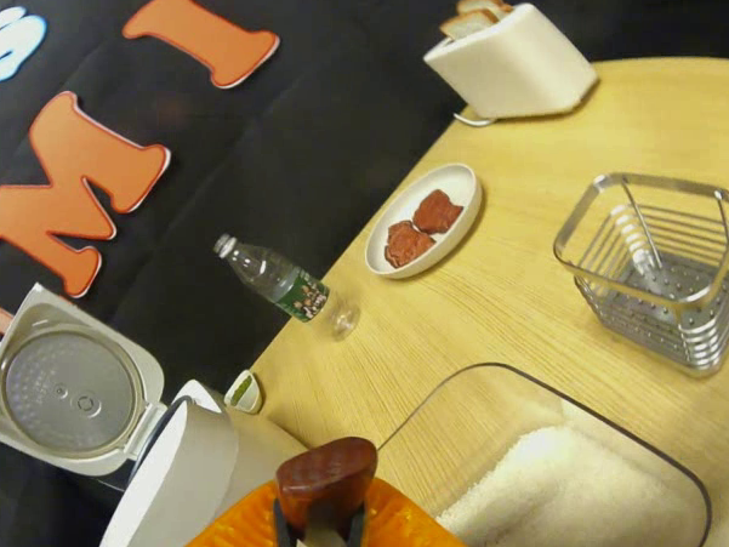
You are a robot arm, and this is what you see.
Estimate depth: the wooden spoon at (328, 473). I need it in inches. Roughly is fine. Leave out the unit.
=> 4
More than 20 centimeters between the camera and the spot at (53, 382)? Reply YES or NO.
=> YES
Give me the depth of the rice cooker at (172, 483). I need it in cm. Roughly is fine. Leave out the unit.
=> 20
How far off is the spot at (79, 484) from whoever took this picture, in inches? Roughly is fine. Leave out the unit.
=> 24
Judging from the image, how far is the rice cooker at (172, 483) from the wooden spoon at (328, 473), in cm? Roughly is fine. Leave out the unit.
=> 19
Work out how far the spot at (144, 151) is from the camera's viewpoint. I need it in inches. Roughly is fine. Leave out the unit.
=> 23
